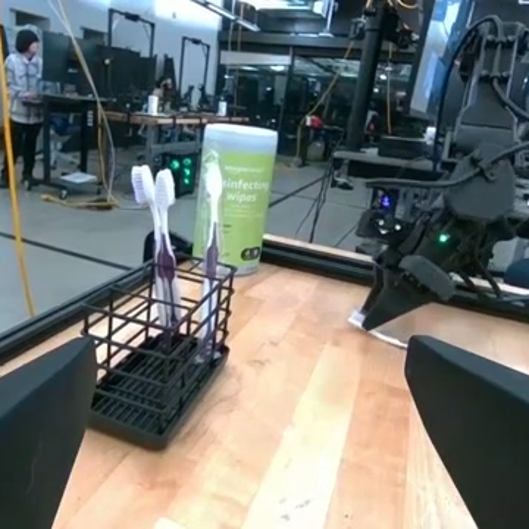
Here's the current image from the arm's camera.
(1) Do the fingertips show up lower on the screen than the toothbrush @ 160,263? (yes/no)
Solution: Yes.
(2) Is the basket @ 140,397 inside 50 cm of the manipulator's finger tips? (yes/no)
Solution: yes
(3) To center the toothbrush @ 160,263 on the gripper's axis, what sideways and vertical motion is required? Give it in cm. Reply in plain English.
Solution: The gripper should go 4.8 cm to the left and 7.7 cm down.
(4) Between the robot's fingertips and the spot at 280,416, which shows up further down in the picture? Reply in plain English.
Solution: The spot at 280,416 is further down in the picture.
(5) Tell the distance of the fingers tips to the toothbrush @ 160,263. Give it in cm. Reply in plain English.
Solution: Distance is 29.5 cm.
